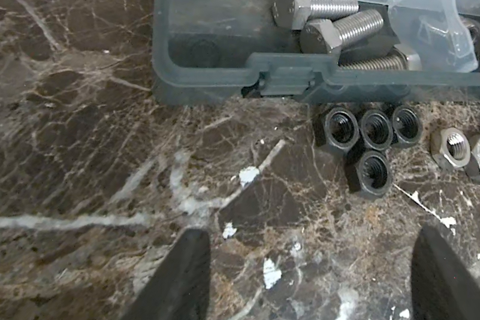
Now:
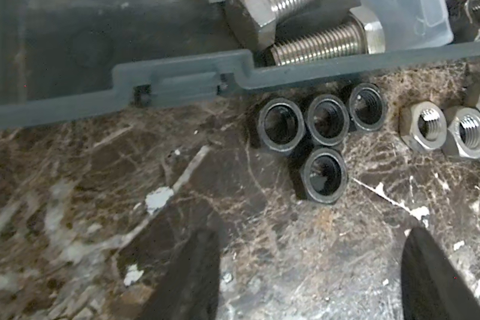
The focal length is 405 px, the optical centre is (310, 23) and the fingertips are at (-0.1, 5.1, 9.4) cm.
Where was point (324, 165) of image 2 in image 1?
[372, 166]
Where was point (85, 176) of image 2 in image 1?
[198, 149]
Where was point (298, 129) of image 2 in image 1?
[353, 134]
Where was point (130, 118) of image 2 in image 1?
[229, 111]
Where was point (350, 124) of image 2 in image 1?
[393, 136]
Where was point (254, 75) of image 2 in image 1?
[336, 74]
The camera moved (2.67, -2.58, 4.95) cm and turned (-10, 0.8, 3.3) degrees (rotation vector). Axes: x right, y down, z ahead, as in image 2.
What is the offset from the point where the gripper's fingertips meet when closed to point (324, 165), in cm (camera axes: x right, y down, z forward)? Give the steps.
In image 1: (372, 166)
Lens distortion: small
Corrected for the turn = (372, 166) rotated by (10, -0.8, -3.3) degrees = (369, 87)
Shift in y = 87 - 165 = -78 px
Pixels from centre = 87 - 23 = 64 px
Depth = (focal length * move down - pixels from centre * move ahead) / shift = (405 * (-2.58) - 64 * 4.95) / (-78) = (-1044.9 - 316.8) / (-78) = -1361.7 / (-78) = 17.5 cm
Right of the camera: about 0.6 cm
Down from the camera: about 5.7 cm
From the fingertips = (right, down, depth) - fingertips = (0.6, 5.7, 17.5) - (-0.1, 5.1, 9.4) = (0.7, 0.6, 8.1) cm
Between the fingers? no
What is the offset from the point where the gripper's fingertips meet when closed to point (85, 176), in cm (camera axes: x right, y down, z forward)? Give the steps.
In image 1: (198, 149)
Lens distortion: small
Corrected for the turn = (198, 149) rotated by (10, -0.8, -3.3) degrees = (202, 81)
Shift in x = 202 - 85 = 117 px
Pixels from centre = 202 - 310 = -108 px
Depth = (focal length * move right - pixels from centre * move ahead) / shift = (405 * 2.67 - (-108) * 4.95) / 117 = (1081.35 - (-534.6)) / 117 = 1615.95 / 117 = 13.8 cm
Right of the camera: about -7.7 cm
Down from the camera: about 4.9 cm
From the fingertips = (right, down, depth) - fingertips = (-7.7, 4.9, 13.8) - (-0.1, 5.1, 9.4) = (-7.6, -0.2, 4.4) cm
Between the fingers? no
